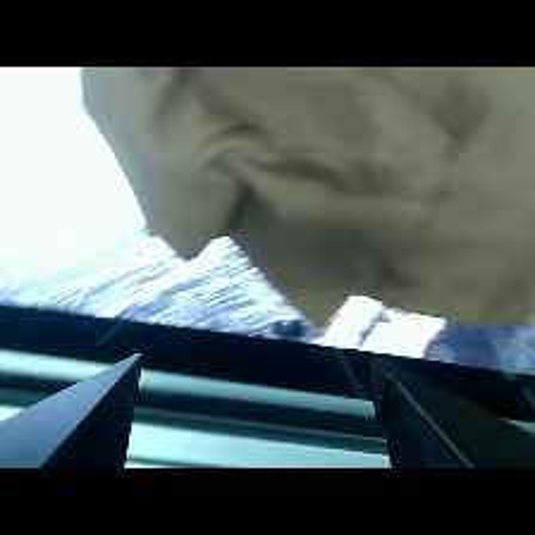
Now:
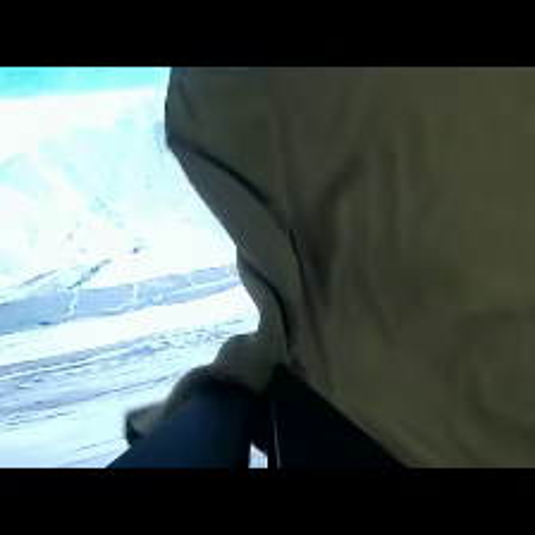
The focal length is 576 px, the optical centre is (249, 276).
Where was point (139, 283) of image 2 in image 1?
out of view
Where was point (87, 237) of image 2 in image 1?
out of view
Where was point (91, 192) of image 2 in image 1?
out of view
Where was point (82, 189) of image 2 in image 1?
out of view
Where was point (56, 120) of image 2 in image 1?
out of view
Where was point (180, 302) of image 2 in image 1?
out of view
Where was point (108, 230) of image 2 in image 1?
out of view
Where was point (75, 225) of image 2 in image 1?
out of view
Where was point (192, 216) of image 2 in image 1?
out of view
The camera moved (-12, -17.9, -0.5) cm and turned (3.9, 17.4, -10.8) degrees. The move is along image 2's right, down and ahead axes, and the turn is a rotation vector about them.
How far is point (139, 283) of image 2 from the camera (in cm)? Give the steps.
In image 1: out of view, so can't triangulate
Depth by eye ≈ 29.3 cm
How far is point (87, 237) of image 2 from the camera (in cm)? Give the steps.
In image 1: out of view, so can't triangulate
Depth by eye ≈ 28.1 cm
